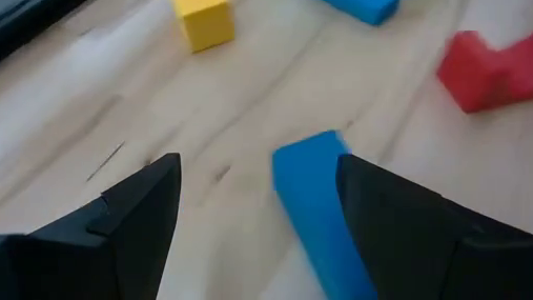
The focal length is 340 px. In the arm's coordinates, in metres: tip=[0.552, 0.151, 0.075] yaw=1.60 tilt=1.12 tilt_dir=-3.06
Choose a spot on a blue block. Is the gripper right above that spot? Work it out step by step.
Blue block: pixel (315, 205)
Going straight down, the gripper lands at: (264, 240)
Error right in the picture ≈ 0.020 m
Error up in the picture ≈ 0.000 m
Picture right, in the arm's axes = (cos(yaw), sin(yaw)) = (cos(1.60), sin(1.60)) = (-0.029, 1.000)
Picture up, in the arm's axes = (-sin(yaw), cos(yaw)) = (-1.000, -0.029)
Move = error right * picture right + error up * picture up = 0.020 * (-0.029, 1.000) + 0.000 * (-1.000, -0.029) = (-0.001, 0.020) m
Goal = tip + move = (0.552, 0.151) + (-0.001, 0.020) = (0.551, 0.171) m
Length of the move = sqrt((-0.001)^2 + 0.020^2) = 0.02002 m
Lined up (within 0.02 m)? 0.02002 >= 0.02, so no
